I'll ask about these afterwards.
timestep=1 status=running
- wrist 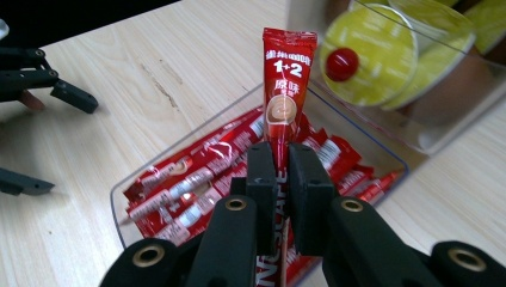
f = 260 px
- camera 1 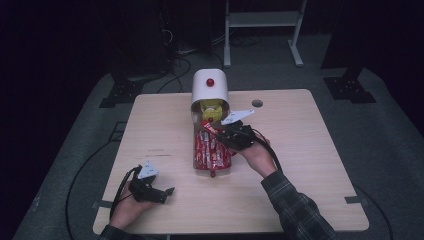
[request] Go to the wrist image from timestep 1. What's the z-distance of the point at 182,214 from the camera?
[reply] 16.8 centimeters.
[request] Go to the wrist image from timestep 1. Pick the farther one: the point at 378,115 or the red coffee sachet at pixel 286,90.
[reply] The point at 378,115.
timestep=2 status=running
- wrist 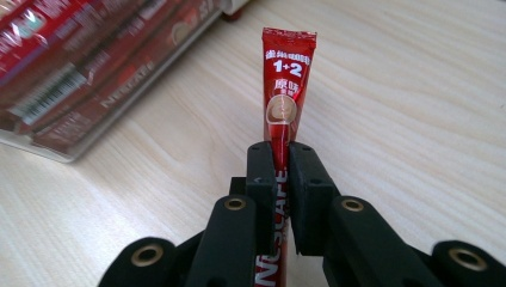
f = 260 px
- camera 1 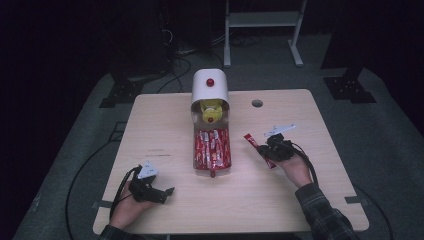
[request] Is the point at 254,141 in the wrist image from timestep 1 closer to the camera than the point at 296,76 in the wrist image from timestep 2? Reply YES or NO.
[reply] NO.
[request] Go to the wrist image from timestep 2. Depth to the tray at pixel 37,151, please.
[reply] 13.3 centimeters.
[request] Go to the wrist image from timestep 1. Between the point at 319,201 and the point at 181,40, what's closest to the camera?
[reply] The point at 319,201.
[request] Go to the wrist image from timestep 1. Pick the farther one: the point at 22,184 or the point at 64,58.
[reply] The point at 64,58.
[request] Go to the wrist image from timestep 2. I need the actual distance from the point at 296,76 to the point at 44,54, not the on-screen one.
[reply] 10.7 centimeters.
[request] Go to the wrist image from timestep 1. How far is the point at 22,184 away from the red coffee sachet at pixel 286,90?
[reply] 22.9 centimeters.
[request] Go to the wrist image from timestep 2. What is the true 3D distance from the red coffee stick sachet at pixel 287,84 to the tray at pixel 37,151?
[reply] 13.2 centimeters.
